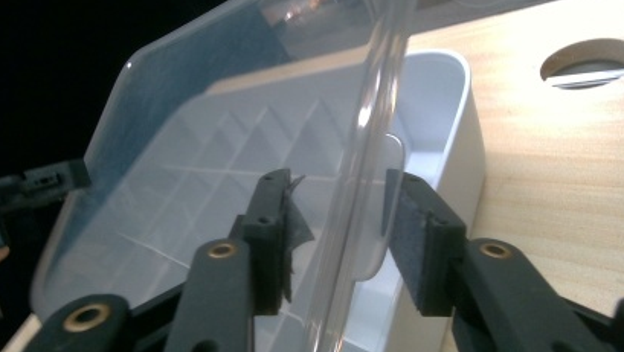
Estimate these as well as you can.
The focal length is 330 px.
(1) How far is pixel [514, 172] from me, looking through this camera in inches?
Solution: 8.1 inches
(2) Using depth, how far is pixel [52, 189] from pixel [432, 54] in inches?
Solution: 12.1 inches
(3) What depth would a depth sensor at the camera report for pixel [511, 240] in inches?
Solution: 7.3 inches
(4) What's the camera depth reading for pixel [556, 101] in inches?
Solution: 8.7 inches
